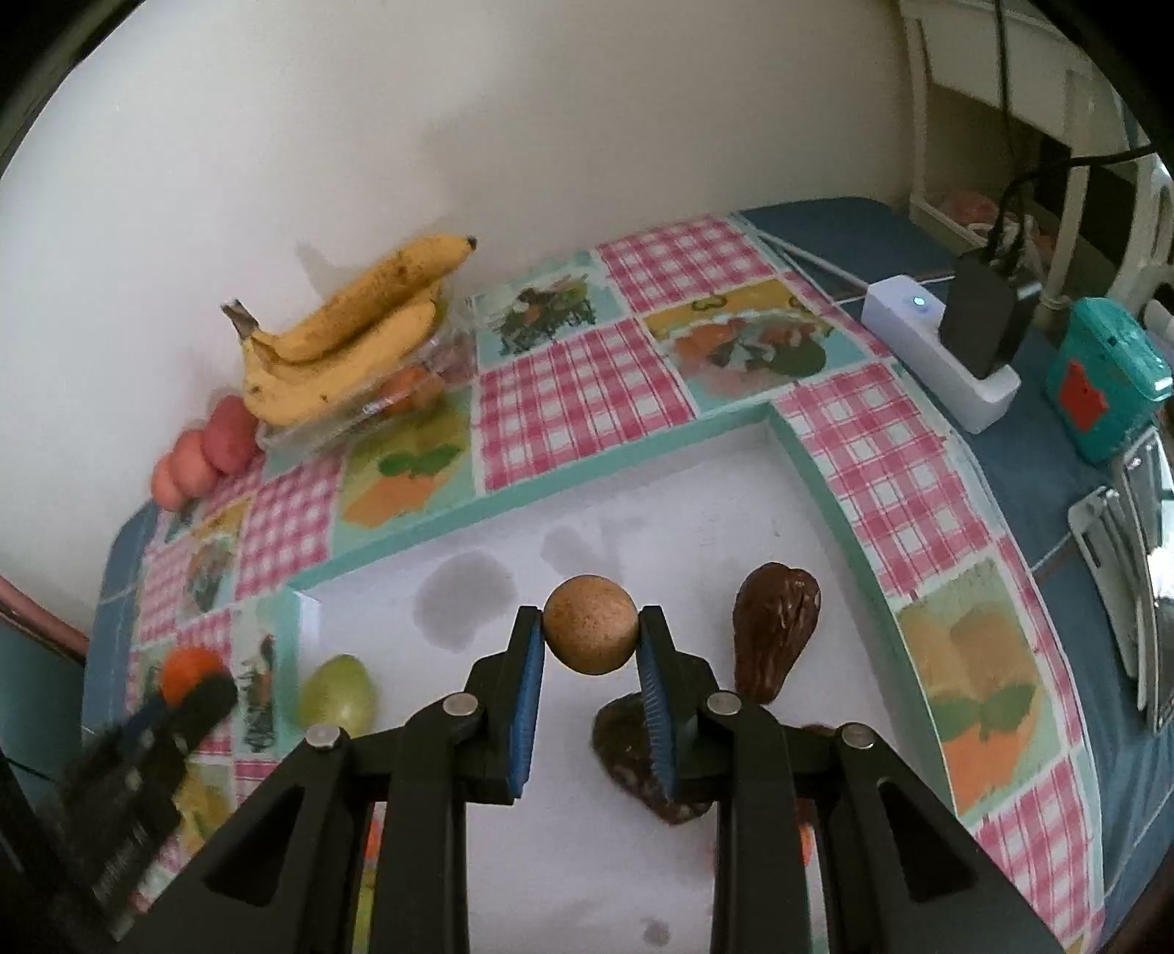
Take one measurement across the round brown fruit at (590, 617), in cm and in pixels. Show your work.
True size ≈ 2.7 cm
Edges: (590, 575), (590, 674)
Size in the image = 674 − 575 = 99 px
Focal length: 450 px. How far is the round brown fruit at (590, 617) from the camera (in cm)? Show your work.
Depth = focal length × true size / size in the image = 450 × 2.7 / 99 = 12.3 cm
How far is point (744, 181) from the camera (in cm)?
33.3
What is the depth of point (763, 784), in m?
0.05
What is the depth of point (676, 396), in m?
0.24
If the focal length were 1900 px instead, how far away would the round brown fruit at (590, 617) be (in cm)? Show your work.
Depth = focal length × true size / size in the image = 1900 × 2.7 / 99 = 51.8 cm
